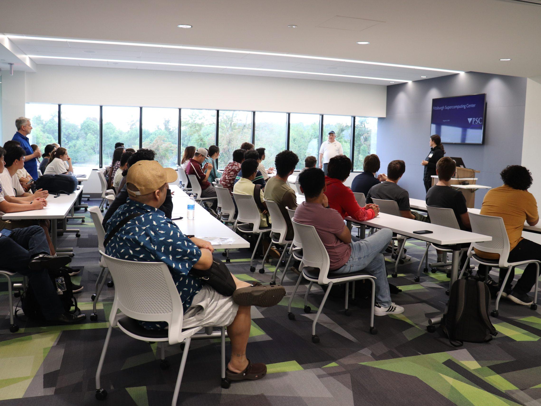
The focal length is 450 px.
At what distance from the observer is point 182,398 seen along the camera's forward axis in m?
2.49

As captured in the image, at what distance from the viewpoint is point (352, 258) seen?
11.3 feet

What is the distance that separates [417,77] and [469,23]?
6925 millimetres

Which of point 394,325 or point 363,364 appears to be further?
point 394,325

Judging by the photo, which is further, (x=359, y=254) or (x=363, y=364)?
(x=359, y=254)

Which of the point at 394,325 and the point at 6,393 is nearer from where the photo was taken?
the point at 6,393

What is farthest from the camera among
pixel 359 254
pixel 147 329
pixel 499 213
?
pixel 499 213

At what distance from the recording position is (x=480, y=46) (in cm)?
539

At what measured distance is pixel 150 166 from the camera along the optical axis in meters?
2.33

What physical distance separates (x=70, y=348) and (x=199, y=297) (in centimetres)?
127

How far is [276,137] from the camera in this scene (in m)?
12.8

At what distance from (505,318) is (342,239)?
5.65ft

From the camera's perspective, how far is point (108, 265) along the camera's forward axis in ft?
7.42

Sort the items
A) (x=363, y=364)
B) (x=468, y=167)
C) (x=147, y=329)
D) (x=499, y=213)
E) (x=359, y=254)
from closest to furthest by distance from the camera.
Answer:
(x=147, y=329) < (x=363, y=364) < (x=359, y=254) < (x=499, y=213) < (x=468, y=167)

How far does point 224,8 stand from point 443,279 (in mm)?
3721

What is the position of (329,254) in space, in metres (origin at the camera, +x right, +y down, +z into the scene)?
(0.45, 0.39, 3.36)

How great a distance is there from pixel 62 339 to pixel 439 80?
10.2 metres

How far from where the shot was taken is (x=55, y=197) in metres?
5.14

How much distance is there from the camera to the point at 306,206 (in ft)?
11.4

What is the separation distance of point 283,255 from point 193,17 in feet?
8.99

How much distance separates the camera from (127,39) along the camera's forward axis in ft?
19.2

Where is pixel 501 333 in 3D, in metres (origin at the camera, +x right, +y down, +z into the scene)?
(1.83, 1.03, 3.51)

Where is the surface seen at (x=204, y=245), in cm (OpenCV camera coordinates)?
(-39, 25, 265)
